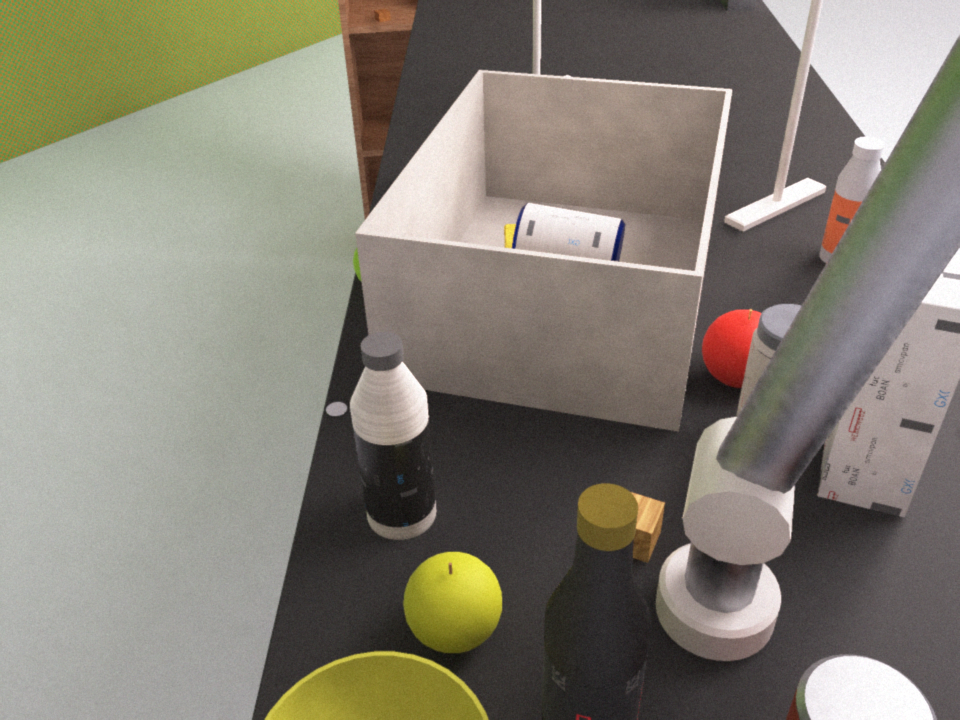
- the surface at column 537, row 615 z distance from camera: 0.67 m
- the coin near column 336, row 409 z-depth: 0.86 m
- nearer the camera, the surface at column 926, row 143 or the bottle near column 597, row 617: the surface at column 926, row 143
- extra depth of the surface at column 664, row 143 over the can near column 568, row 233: 0.15 m
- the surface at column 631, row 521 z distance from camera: 0.44 m
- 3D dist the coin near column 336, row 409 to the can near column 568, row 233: 0.30 m
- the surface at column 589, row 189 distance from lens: 1.14 m
